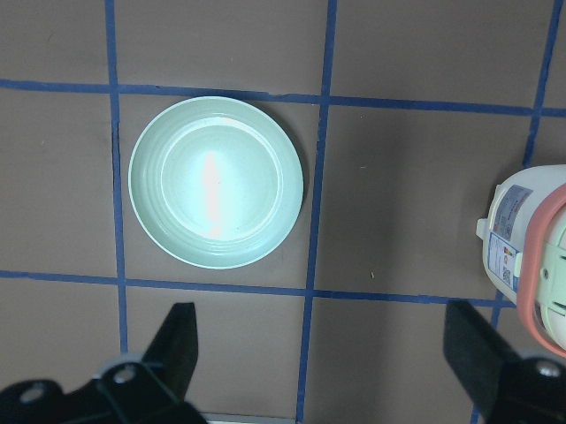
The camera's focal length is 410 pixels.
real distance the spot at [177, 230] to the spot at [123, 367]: 40.3 cm
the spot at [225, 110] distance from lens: 47.0 cm
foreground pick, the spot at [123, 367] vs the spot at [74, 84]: The spot at [123, 367]
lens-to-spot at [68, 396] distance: 9.9 cm
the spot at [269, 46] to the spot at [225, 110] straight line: 8.8 cm
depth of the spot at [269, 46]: 46.3 cm
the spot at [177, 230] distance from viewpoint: 49.7 cm
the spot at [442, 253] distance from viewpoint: 50.2 cm
